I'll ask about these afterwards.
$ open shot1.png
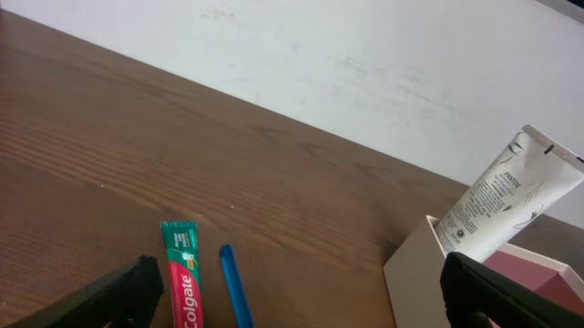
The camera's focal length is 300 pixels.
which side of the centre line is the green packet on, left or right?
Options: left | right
left
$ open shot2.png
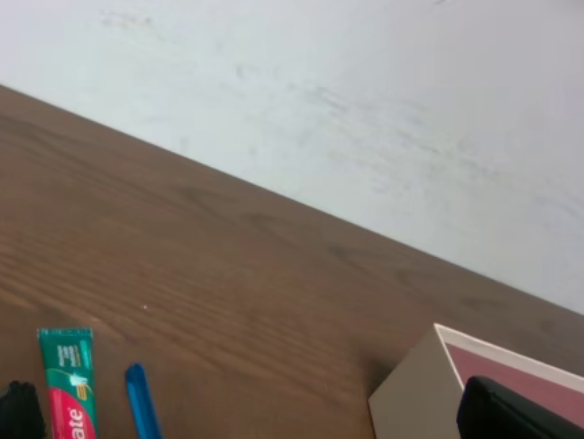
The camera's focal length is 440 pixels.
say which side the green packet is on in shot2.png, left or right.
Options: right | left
left
